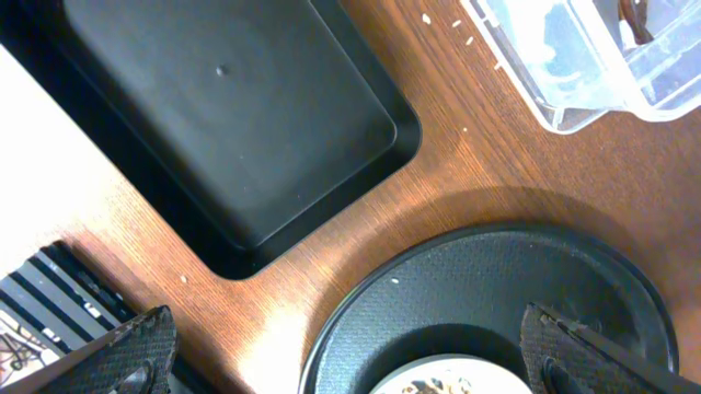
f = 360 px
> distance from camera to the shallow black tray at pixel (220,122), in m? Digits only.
0.281
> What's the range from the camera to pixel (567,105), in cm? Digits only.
28.8
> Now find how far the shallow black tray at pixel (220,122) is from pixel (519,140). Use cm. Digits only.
24.9
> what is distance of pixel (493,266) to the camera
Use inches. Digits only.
12.7
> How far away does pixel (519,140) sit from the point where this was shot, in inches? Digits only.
12.0
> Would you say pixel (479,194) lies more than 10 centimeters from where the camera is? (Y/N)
Y.
